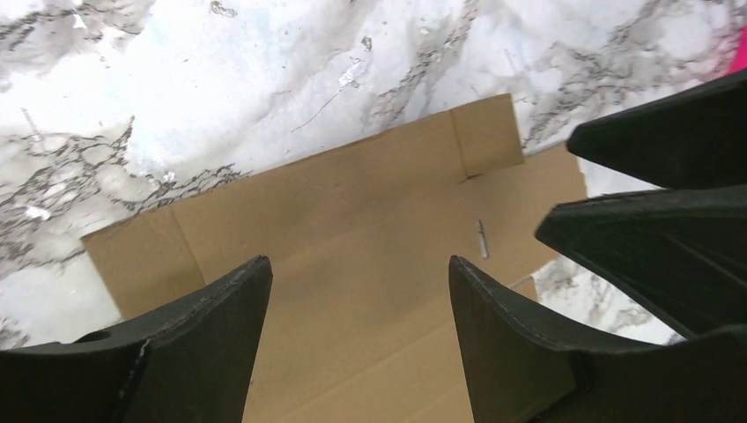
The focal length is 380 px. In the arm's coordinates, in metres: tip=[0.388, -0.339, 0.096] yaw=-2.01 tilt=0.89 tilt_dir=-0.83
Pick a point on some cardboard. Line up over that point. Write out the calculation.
Cardboard: at (358, 218)
Spot straight below the gripper: (305, 239)
Error right in the picture ~ 0.032 m
Error up in the picture ~ 0.011 m
Picture right, in the arm's axes = (cos(yaw), sin(yaw)) = (cos(-2.01), sin(-2.01)) = (-0.425, -0.905)
Picture up, in the arm's axes = (-sin(yaw), cos(yaw)) = (0.905, -0.425)
Move = error right * picture right + error up * picture up = 0.032 * (-0.425, -0.905) + 0.011 * (0.905, -0.425) = (-0.004, -0.034) m
Goal = tip + move = (0.388, -0.339) + (-0.004, -0.034) = (0.384, -0.373) m
Length of the move = sqrt((-0.004)**2 + (-0.034)**2) = 0.034 m
Lined up already (within 0.02 m)? 0.034 >= 0.02, so no
